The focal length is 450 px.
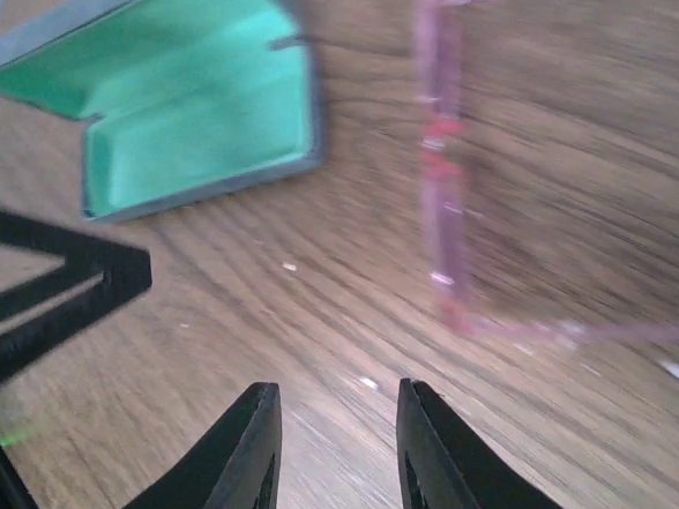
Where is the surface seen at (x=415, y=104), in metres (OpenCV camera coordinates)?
(0.036, -0.072, 0.214)

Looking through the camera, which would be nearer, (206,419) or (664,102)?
(664,102)

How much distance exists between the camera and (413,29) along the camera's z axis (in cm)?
22.0

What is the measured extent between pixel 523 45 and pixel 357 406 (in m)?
0.18

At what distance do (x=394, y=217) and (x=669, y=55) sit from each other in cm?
12.5

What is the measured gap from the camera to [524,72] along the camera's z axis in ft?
0.64

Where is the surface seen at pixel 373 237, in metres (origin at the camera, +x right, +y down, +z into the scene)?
(0.016, -0.008, 0.213)

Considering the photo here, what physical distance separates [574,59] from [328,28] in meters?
0.12

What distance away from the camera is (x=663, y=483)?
15.8cm

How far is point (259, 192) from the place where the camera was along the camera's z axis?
242 millimetres

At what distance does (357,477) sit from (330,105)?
0.18 meters

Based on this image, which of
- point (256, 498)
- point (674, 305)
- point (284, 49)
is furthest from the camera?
point (284, 49)

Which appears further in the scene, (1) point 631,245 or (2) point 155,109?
(2) point 155,109

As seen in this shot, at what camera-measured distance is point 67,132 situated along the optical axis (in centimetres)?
31.4

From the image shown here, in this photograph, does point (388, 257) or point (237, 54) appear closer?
point (388, 257)

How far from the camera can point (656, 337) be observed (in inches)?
6.48

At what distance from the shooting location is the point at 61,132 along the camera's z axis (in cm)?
31.7

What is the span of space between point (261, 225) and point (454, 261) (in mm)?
102

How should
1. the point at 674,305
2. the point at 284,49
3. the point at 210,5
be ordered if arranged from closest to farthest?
the point at 674,305
the point at 210,5
the point at 284,49

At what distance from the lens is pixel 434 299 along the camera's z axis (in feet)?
0.65

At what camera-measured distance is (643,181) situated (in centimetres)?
17.3

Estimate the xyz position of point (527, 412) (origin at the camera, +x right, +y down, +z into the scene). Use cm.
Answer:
(7.3, 6.2, 17.8)

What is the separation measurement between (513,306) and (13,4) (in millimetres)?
464
